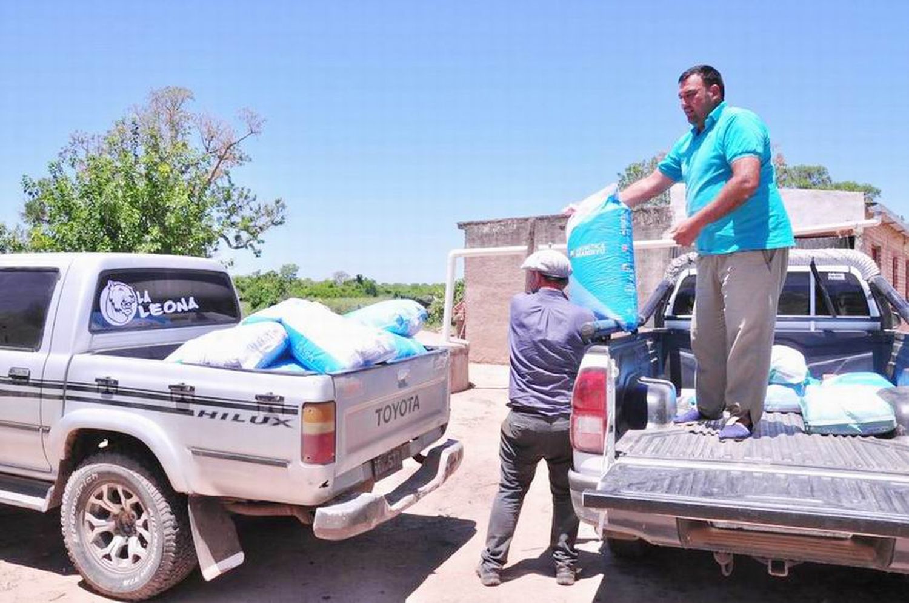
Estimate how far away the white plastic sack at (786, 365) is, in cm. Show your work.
Endpoints: (786, 345), (786, 385)
Real span ≈ 26.4 cm
Span in the image = 385 - 345 = 40 px
Focal length ≈ 750 px
Distance from the camera = focal length × real span / span in the image = 750 × 26.4 / 40 = 495.0 cm
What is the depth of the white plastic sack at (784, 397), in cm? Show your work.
Endpoints: (764, 399), (800, 399)
Real span ≈ 22.3 cm
Span in the image = 800 - 764 = 36 px
Distance from the camera = focal length × real span / span in the image = 750 × 22.3 / 36 = 464.6 cm
